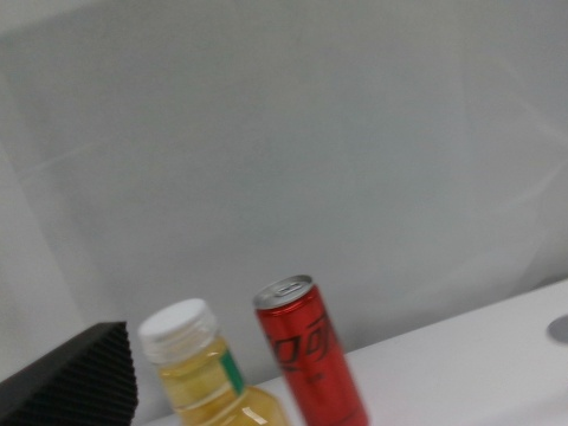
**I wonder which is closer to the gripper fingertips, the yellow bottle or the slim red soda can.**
the yellow bottle

